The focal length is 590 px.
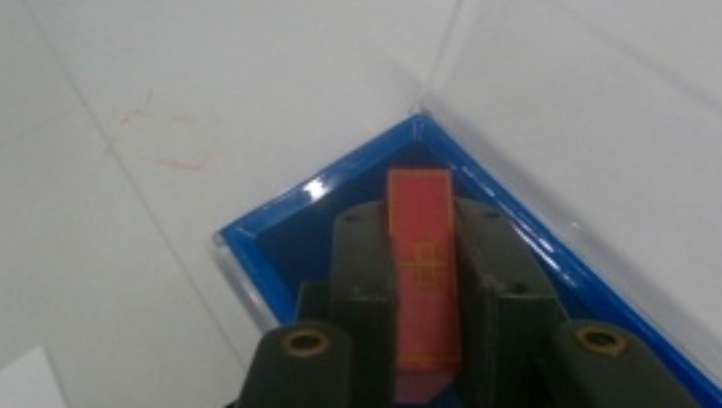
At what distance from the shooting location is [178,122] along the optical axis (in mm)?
238

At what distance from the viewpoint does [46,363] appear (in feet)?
0.60

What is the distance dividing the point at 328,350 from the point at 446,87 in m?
0.18

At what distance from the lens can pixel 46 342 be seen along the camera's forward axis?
189mm

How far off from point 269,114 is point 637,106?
14.3 centimetres

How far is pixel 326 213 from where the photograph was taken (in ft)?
0.62

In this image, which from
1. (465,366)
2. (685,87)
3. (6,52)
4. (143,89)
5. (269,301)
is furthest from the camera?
(6,52)

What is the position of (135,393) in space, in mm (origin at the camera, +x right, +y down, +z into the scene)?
(-69, 58, 177)

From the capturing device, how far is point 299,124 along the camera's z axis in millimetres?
231

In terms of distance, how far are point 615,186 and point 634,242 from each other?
0.02m

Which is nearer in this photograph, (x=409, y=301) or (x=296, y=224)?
(x=409, y=301)

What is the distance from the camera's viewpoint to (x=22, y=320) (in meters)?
0.19

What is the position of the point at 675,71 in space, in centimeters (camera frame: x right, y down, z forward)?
(12.4, -5.2, 23.0)

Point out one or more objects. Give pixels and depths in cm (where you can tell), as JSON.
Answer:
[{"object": "flat red card", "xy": [422, 280], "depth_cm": 9.1}, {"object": "shallow blue case", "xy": [334, 229]}]

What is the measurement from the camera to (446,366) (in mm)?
85

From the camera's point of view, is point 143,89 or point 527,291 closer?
point 527,291

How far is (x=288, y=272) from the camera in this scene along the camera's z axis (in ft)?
0.58

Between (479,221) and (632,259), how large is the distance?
116mm
